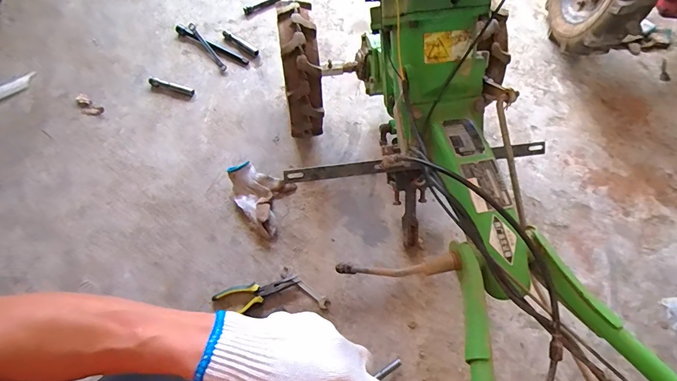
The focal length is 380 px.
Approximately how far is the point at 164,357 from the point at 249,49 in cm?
107.6

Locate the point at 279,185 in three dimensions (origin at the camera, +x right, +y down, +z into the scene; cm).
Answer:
(-14.7, -1.2, 94.8)

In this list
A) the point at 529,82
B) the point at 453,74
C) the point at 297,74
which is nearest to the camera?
the point at 453,74

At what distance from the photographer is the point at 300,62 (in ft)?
2.488

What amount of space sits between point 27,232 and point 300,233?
24.20 inches

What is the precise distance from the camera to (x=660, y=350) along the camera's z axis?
0.826 meters

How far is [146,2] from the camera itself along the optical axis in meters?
1.205

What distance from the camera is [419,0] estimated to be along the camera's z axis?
53.7 centimetres

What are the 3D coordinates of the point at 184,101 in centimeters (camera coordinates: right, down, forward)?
(-42.6, -24.6, 105.3)

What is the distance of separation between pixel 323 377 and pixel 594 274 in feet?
2.809

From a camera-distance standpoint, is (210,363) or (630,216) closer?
(210,363)

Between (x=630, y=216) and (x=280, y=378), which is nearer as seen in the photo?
(x=280, y=378)

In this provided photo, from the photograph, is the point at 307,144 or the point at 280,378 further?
the point at 307,144

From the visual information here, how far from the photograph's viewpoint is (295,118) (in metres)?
0.833

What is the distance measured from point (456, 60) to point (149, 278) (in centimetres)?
78.6

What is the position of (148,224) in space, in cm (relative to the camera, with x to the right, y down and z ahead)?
(-45.5, 8.1, 91.1)

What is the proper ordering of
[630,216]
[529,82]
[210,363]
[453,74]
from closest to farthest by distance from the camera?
[210,363] < [453,74] < [630,216] < [529,82]

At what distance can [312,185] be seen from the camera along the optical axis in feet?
3.188

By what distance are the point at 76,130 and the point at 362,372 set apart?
1036mm

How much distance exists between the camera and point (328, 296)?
0.846 metres

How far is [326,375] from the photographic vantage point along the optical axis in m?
0.295

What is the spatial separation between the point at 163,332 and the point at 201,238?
24.65 inches

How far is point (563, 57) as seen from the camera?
1162 millimetres
